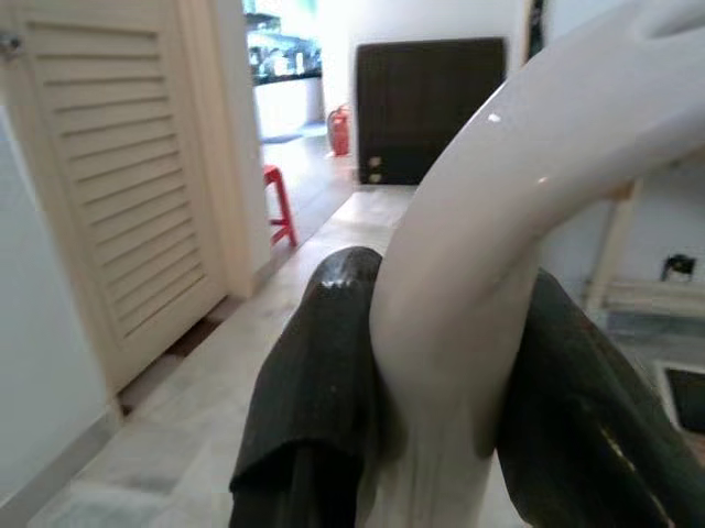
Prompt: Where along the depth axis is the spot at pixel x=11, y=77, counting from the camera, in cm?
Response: Approximately 81.4 centimetres.

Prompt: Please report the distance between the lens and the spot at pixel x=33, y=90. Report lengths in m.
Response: The camera is 0.847 metres from the spot at pixel x=33, y=90.

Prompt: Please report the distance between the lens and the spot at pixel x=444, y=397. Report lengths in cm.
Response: Somewhere near 6.1 centimetres.

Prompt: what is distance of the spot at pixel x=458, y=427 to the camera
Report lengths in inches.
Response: 2.6 inches from the camera.

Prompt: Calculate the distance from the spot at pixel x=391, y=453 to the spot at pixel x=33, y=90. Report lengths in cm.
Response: Just about 105.7 centimetres.

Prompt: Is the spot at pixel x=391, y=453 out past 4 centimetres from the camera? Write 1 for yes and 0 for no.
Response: 1

